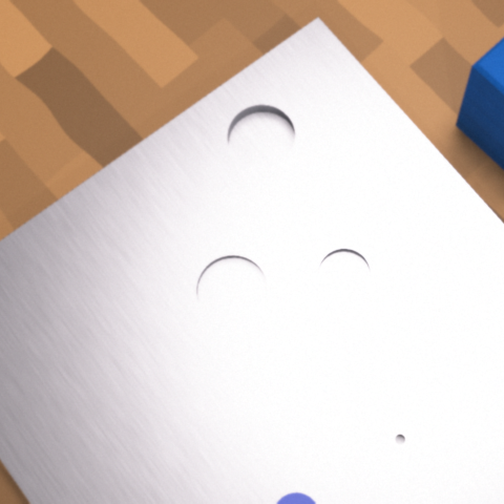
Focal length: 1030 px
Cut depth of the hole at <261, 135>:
7 mm
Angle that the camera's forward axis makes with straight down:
18 degrees
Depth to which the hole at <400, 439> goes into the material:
6 mm
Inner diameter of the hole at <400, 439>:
4 mm
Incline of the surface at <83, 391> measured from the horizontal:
0 degrees
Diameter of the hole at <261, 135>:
27 mm
